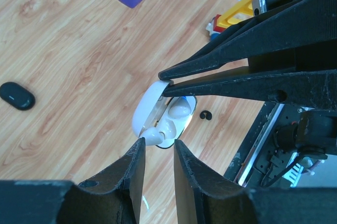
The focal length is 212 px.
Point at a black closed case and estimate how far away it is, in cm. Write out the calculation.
Position in the image: (16, 95)
Opposite edges: (11, 104), (22, 87)
Size in the image = √((22 − 11)² + (104 − 87)²) = 20 px
Actual size ≈ 3.8 cm
Depth = focal length × actual size / size in the image = 212 × 3.8 / 20 = 40.3 cm
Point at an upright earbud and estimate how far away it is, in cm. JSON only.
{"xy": [153, 133], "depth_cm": 15.8}
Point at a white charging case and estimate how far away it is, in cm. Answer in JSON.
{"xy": [146, 104], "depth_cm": 16.0}
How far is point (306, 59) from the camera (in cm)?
11.5
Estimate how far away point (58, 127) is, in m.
0.415
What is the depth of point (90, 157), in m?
0.417
